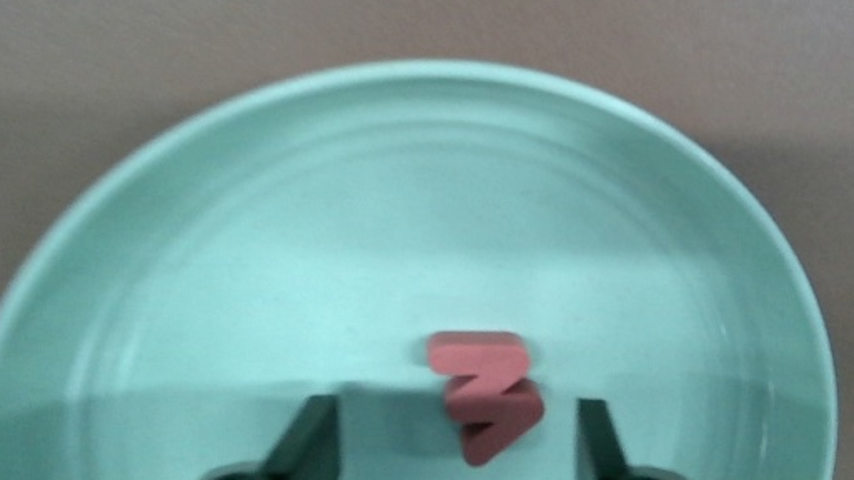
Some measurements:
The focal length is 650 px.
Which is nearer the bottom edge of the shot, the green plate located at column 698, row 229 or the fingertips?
the fingertips
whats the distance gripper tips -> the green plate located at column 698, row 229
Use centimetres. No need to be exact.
roughly 8 cm
